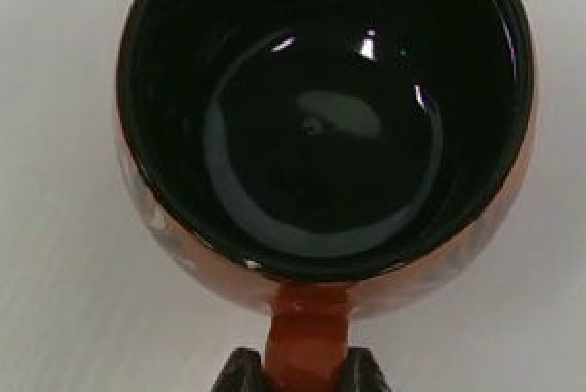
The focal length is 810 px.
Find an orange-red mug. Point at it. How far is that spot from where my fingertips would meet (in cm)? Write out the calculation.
Where the fingertips would meet: at (308, 368), depth: about 14.9 cm
Orange-red mug: at (326, 69), depth: about 17.1 cm
Ahead = object depth - fingertip depth = 17.1 - 14.9 = 2.2 cm
Right of the fingertips: about 0.3 cm
Down from the fingertips: about -6.0 cm
Total distance = sqrt(ahead^2 + right^2 + down^2) = sqrt(2.2^2 + 0.3^2 + (-6.0)^2) = 6.4 cm
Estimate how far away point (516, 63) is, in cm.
14.3
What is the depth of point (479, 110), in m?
0.159
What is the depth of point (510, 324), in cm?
19.1
